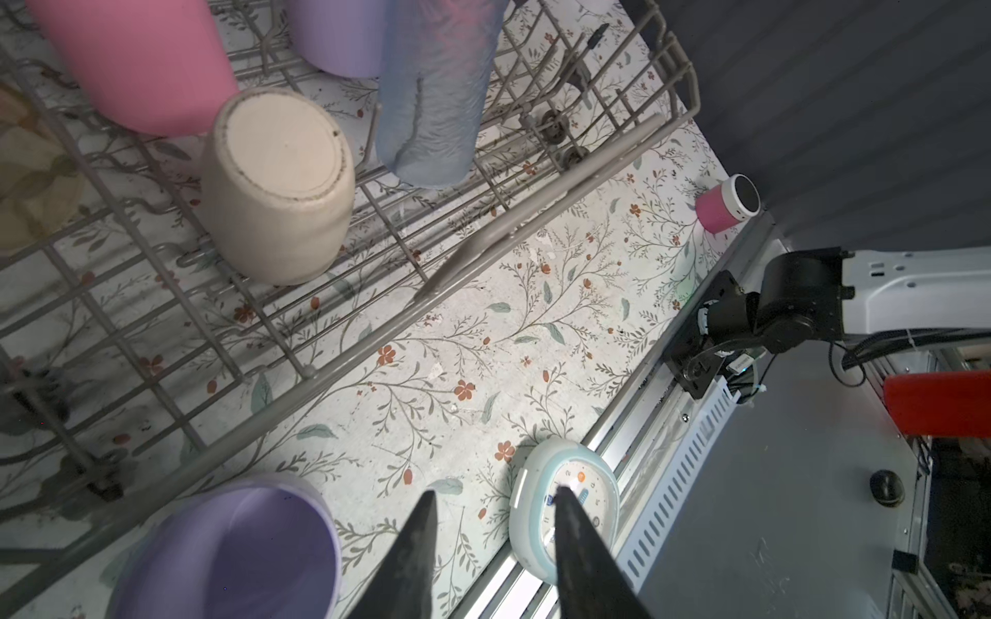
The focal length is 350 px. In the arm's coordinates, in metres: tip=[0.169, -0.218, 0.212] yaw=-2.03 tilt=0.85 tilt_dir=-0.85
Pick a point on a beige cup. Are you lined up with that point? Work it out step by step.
Beige cup: pixel (273, 211)
Where the gripper would land if lowered straight down: (388, 457)
Offset right in the picture ≈ -0.075 m
Offset up in the picture ≈ 0.104 m
Picture right, in the arm's axes = (cos(yaw), sin(yaw)) = (cos(-2.03), sin(-2.03)) = (-0.443, -0.896)
Picture up, in the arm's axes = (-sin(yaw), cos(yaw)) = (0.896, -0.443)
Move = offset right × picture right + offset up × picture up = -0.075 × (-0.443, -0.896) + 0.104 × (0.896, -0.443) = (0.126, 0.021) m
New position = tip + move = (0.169, -0.218) + (0.126, 0.021) = (0.295, -0.197) m
Length of the move = √(0.126² + 0.021²) = 0.128 m
Lined up (within 0.02 m)? 0.128 ≥ 0.02, so no
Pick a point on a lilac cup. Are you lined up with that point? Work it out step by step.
Lilac cup: pixel (242, 557)
Where the gripper would land if lowered straight down: (388, 457)
Offset right in the picture ≈ -0.084 m
Offset up in the picture ≈ -0.051 m
Picture right, in the arm's axes = (cos(yaw), sin(yaw)) = (cos(-2.03), sin(-2.03)) = (-0.443, -0.896)
Picture up, in the arm's axes = (-sin(yaw), cos(yaw)) = (0.896, -0.443)
Move = offset right × picture right + offset up × picture up = -0.084 × (-0.443, -0.896) + (-0.051) × (0.896, -0.443) = (-0.008, 0.098) m
New position = tip + move = (0.169, -0.218) + (-0.008, 0.098) = (0.161, -0.120) m
Length of the move = √((-0.008)² + 0.098²) = 0.098 m
Lined up (within 0.02 m)? 0.098 ≥ 0.02, so no
